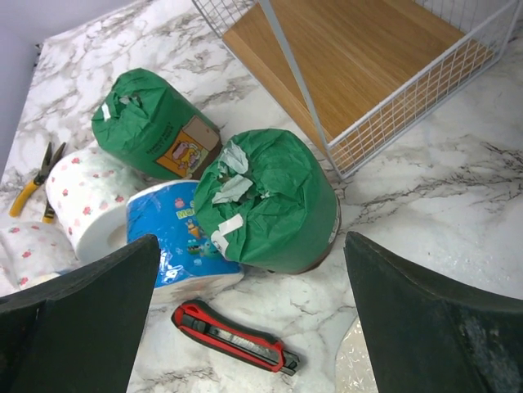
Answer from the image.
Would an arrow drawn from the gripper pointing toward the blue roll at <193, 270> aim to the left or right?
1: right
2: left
2

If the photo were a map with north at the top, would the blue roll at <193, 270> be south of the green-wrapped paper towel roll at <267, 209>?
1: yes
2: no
1

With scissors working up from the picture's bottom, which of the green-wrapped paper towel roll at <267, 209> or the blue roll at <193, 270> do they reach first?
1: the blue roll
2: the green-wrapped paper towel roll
1

